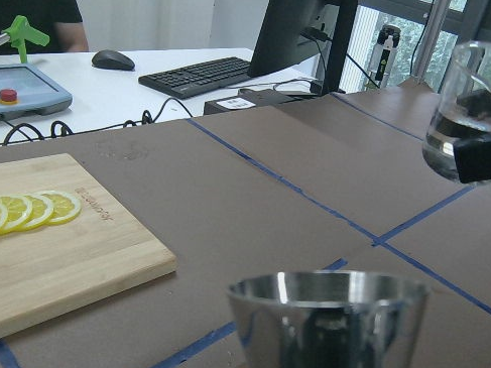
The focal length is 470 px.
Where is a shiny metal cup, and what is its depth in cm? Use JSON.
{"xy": [328, 338], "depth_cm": 9.5}
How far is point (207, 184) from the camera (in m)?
0.614
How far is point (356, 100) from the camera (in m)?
1.086
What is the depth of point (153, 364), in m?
0.359
